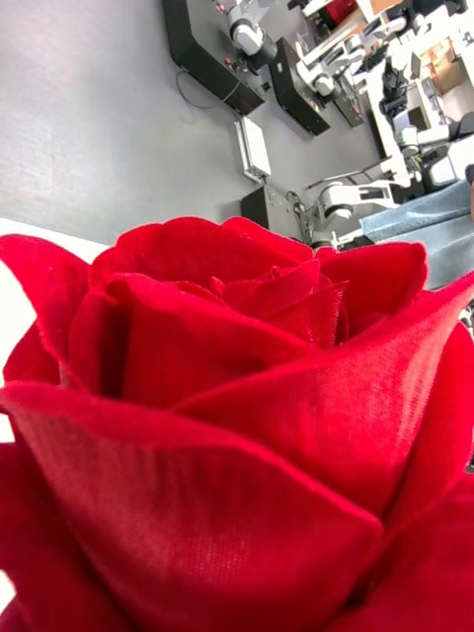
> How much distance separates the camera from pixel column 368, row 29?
Roughly 338.7 cm from the viewpoint.
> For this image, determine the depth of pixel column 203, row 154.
221.9 cm.
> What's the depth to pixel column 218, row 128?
I'd estimate 244.0 cm.
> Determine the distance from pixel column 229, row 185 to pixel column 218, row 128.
Roughly 41.1 cm.
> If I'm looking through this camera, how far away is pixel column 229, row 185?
234.2 cm from the camera.
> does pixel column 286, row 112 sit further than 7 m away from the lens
Nope
